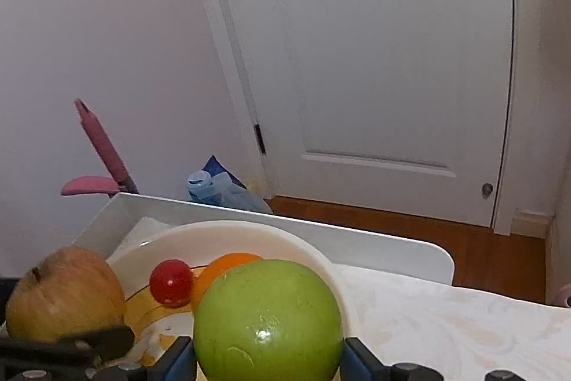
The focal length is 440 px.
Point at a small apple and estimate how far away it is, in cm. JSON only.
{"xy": [267, 322], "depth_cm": 12.1}
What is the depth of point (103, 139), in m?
0.475
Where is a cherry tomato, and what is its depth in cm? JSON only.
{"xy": [172, 277], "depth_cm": 28.5}
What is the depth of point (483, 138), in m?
1.056
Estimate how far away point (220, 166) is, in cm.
132.1
